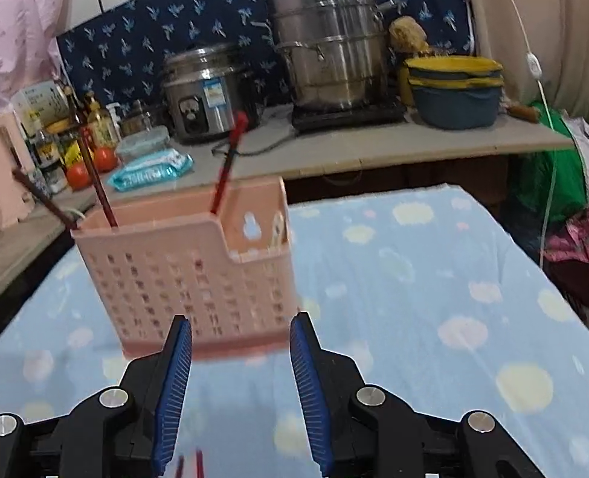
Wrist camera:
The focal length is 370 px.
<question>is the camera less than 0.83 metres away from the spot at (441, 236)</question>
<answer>yes</answer>
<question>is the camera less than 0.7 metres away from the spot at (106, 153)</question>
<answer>no</answer>
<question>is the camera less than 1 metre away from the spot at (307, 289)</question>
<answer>yes</answer>
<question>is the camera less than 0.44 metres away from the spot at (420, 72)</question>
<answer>no</answer>
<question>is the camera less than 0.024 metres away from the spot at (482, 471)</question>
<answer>no</answer>
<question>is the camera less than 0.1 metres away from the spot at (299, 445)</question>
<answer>no</answer>
